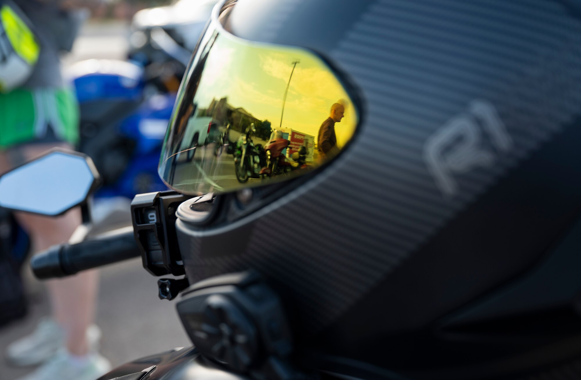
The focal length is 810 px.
the black handlebar grip depth estimate	943 millimetres
the gold mirrored visor camera depth	809 millimetres
measured depth of the spot at (518, 159)	728 millimetres
